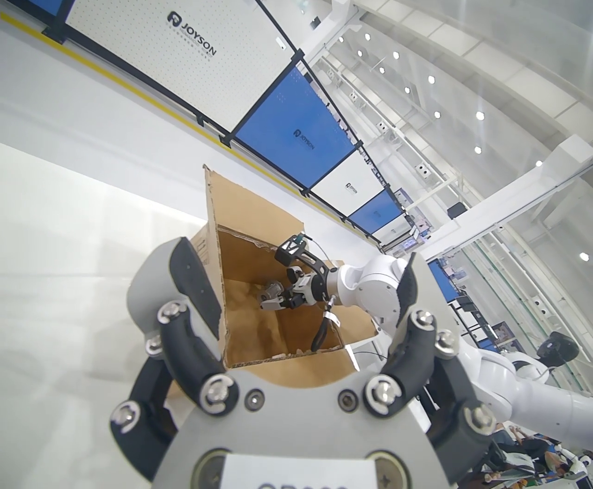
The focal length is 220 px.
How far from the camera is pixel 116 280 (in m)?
0.360

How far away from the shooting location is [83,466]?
21.9 centimetres

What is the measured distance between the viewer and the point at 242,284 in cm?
56.9

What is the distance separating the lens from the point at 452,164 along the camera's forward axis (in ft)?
18.564

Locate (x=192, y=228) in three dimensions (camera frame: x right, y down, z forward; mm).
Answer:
(-276, -40, 557)

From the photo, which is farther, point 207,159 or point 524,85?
point 524,85

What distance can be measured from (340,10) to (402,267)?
637.0cm

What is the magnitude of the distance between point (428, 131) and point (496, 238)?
334.6 centimetres

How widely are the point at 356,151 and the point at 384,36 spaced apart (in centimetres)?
434.0

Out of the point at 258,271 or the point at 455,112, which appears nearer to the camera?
the point at 258,271

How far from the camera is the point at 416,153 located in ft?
19.244

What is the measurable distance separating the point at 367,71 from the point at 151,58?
5.955 meters

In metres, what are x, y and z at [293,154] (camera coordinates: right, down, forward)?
(-0.094, -1.161, 2.843)

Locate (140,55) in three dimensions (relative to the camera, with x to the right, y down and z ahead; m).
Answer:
(-1.247, -1.460, 1.578)

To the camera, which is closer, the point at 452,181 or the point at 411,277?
the point at 411,277

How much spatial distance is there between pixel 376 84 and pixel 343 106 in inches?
49.40

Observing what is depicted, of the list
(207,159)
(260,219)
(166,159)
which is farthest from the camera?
(207,159)

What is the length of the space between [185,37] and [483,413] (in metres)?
2.419

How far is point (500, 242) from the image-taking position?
544.4 cm

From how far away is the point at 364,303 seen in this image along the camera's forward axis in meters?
0.361

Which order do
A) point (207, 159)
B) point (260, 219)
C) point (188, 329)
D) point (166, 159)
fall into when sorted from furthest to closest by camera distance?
point (207, 159) > point (166, 159) > point (260, 219) > point (188, 329)

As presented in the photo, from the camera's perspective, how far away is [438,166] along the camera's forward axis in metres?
5.843

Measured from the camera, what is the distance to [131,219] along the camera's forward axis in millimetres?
444
